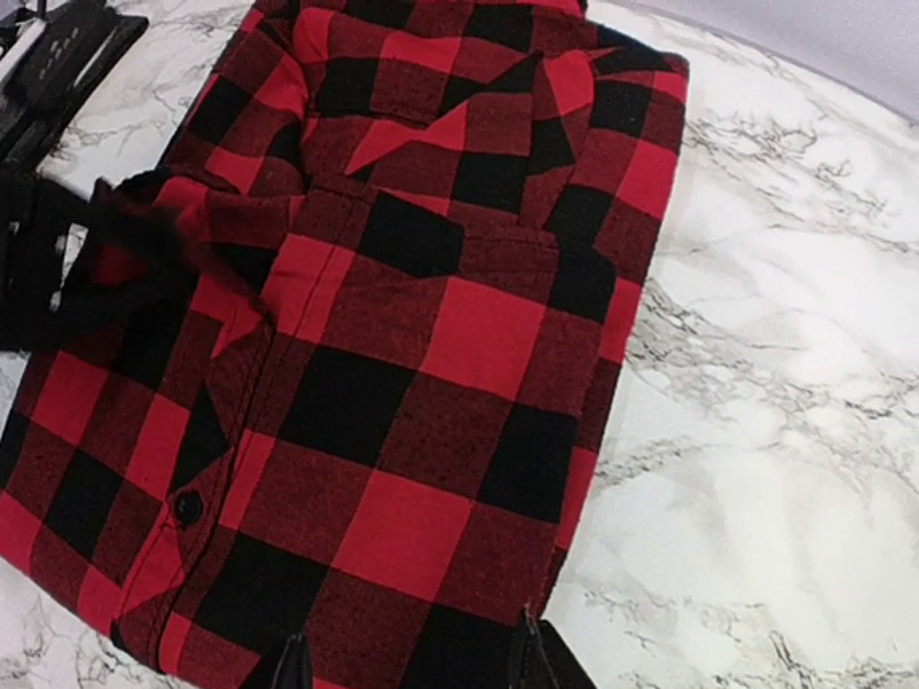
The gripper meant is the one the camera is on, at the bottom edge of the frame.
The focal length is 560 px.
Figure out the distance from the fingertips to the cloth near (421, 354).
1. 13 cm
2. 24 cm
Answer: 1
